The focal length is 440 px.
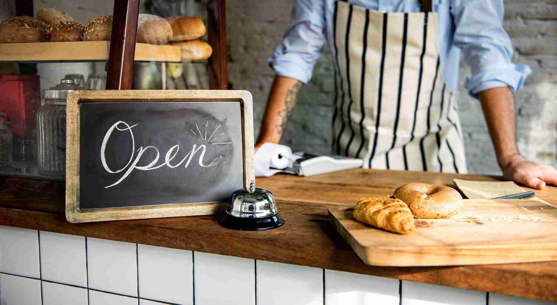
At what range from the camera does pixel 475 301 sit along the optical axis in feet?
2.24

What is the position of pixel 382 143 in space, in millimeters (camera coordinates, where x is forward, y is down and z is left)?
(1892, -37, -442)

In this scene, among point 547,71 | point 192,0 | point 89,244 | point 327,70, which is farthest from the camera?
point 327,70

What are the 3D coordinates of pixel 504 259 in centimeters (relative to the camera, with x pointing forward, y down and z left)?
(64, 15, -32)

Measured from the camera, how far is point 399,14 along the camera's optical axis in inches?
68.6

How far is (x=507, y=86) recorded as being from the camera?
1551mm

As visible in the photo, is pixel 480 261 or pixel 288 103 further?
pixel 288 103

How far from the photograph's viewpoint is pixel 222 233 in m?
0.76

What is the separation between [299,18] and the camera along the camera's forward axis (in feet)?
6.17

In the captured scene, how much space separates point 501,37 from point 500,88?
201mm

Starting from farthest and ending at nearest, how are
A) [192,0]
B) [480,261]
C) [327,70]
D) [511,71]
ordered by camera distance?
[327,70]
[511,71]
[192,0]
[480,261]

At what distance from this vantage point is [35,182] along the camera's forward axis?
0.99m

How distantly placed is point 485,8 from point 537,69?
44.8 inches

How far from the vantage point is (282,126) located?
1802 millimetres

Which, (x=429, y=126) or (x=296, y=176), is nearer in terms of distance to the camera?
(x=296, y=176)

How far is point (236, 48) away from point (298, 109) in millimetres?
630

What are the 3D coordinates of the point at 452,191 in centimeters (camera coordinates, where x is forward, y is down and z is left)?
(80, 7, -31)

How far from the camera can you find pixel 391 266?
0.67 meters

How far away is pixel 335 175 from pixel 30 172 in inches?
31.7

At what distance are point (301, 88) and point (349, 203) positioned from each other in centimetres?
211

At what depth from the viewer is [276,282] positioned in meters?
0.78

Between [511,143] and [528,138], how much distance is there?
1.34 metres

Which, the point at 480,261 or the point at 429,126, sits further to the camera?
the point at 429,126
